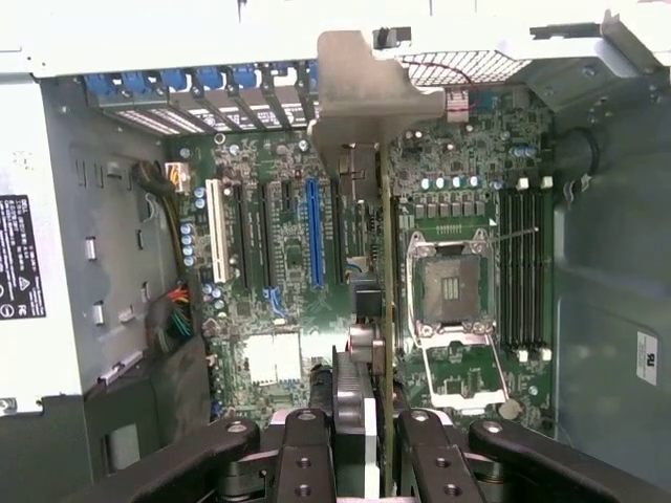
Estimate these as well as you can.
Camera distance of point (513, 389), in cm? 37.3 cm
Give me the depth of point (300, 383). I need it in cm. 36.9 cm
Would point (80, 62) be farther from the viewpoint than point (107, 181)? no
